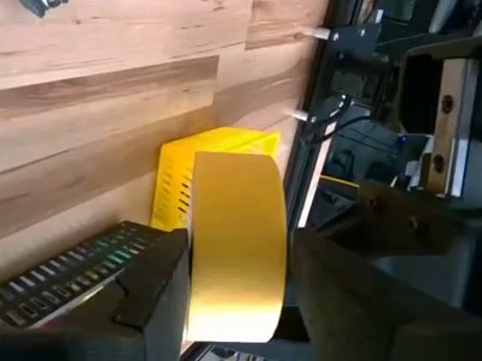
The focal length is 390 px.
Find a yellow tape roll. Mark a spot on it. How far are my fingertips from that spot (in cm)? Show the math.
Where the fingertips would meet: at (245, 244), depth ≈ 10.9 cm
Yellow tape roll: at (238, 194), depth ≈ 10.9 cm
Forward = object depth − fingertip depth = 10.9 − 10.9 = 0.0 cm
Right of the fingertips ≈ -0.2 cm
Down from the fingertips ≈ -1.4 cm
Straight-line distance = √(forward² + right² + down²) = √(0.0² + (-0.2)² + (-1.4)²) = 1.4 cm
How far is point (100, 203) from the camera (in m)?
0.28
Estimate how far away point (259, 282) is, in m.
0.10
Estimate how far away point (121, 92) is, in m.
0.26
